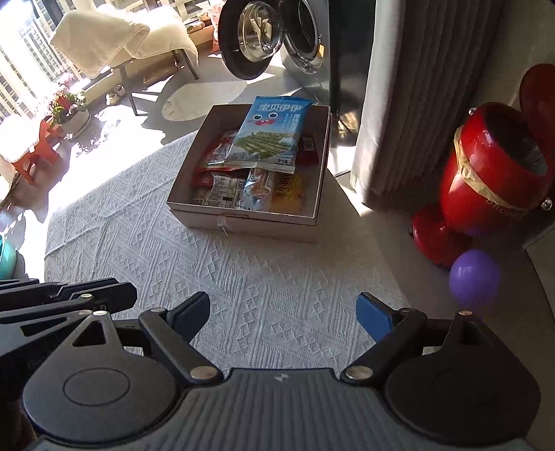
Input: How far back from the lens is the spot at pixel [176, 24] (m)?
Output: 1.20 m.
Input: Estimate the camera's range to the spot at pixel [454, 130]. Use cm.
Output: 75 cm.
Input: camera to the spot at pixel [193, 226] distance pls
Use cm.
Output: 38 cm.
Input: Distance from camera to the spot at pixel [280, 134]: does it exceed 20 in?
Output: No.
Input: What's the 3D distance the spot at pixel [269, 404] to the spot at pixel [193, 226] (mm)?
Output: 359 mm.
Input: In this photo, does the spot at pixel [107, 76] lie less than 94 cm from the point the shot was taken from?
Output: No.
